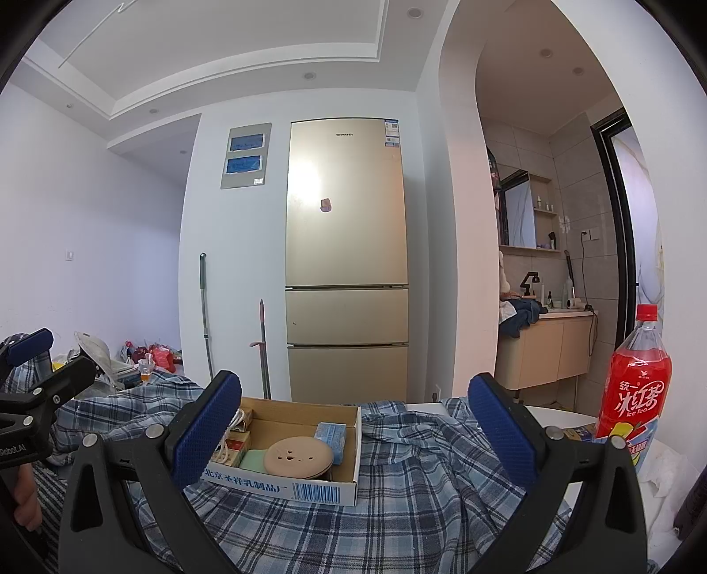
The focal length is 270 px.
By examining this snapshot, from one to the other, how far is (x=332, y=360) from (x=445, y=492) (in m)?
0.934

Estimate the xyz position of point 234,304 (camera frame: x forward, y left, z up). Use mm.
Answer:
(1646, 764, -62)

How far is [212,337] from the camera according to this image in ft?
5.415

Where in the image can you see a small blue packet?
(330,435)

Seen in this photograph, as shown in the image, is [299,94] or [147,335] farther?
[147,335]

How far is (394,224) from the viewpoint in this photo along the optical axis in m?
1.133

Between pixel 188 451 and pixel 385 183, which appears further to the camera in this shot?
pixel 385 183

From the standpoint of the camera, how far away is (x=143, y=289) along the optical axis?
2.537 meters

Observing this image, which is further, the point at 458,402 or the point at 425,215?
the point at 425,215

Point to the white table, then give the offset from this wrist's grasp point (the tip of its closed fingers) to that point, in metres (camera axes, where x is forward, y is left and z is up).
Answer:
[557, 417], offset (0.221, -0.371, -0.187)

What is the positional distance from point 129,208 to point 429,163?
10.197 feet

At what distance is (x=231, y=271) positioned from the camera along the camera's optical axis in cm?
164.0

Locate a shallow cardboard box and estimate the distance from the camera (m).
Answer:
[309, 488], 0.223 m

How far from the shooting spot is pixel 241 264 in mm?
1639

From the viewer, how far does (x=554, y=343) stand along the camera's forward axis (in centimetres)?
120.5

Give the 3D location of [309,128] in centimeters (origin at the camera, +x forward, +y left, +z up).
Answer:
(111.4, 20.3, 79.7)

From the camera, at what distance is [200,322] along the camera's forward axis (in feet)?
5.398

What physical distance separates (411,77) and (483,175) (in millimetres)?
1011

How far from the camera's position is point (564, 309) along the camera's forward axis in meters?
1.401

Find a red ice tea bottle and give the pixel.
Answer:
[634,389]

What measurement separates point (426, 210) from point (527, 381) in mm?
1222

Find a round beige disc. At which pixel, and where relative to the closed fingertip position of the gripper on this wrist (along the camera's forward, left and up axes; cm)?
(298, 457), offset (13.2, 6.1, -14.6)
